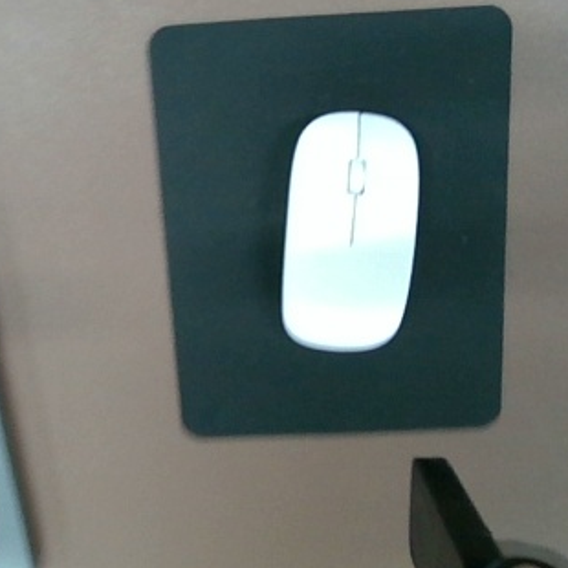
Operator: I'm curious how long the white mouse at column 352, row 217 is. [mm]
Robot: 112 mm
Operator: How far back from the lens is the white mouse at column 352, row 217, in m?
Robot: 0.316 m
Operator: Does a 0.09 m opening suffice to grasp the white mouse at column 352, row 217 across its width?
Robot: yes
